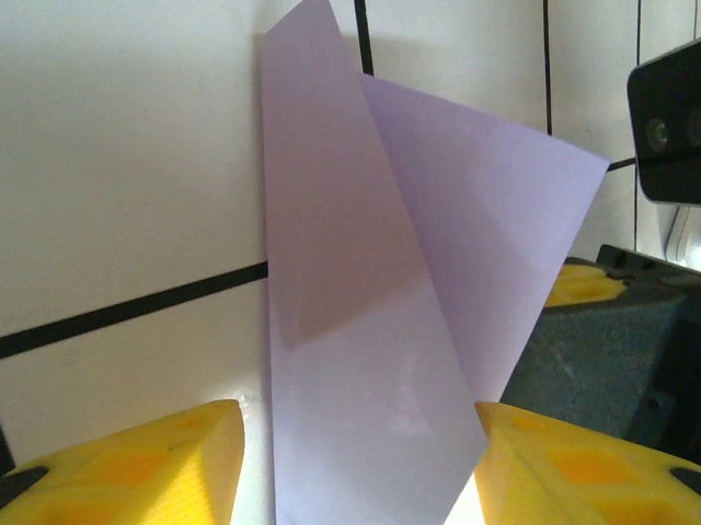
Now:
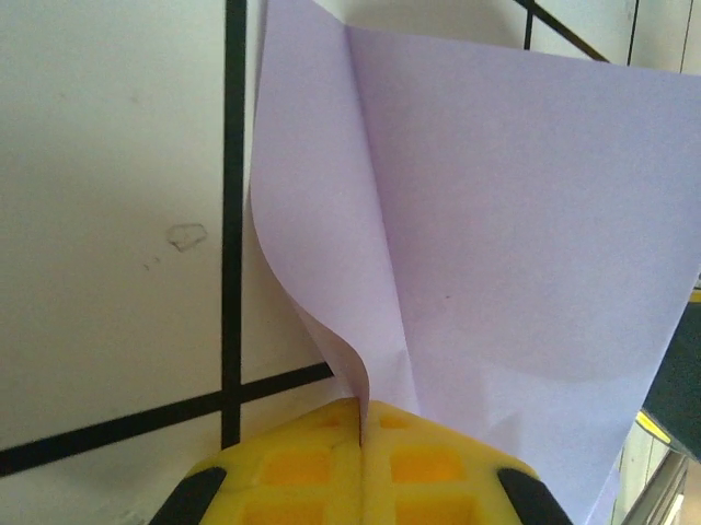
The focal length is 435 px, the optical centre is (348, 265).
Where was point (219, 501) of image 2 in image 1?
on the gripper
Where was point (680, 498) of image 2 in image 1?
out of view
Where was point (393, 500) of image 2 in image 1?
on the gripper
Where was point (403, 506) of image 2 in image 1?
on the gripper
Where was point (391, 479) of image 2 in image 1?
on the gripper
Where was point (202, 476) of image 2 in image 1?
on the gripper
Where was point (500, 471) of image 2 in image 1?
on the gripper
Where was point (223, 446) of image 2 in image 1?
on the gripper
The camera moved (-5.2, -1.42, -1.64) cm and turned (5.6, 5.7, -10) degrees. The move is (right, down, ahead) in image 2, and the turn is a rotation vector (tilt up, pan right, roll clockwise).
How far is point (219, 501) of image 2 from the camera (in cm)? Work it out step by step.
Match in image 1: it moves with the camera, so can't triangulate
Depth by eye ≈ 5.7 cm
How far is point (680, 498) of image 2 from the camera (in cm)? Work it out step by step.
Match in image 1: out of view, so can't triangulate
Depth by eye ≈ 56.1 cm
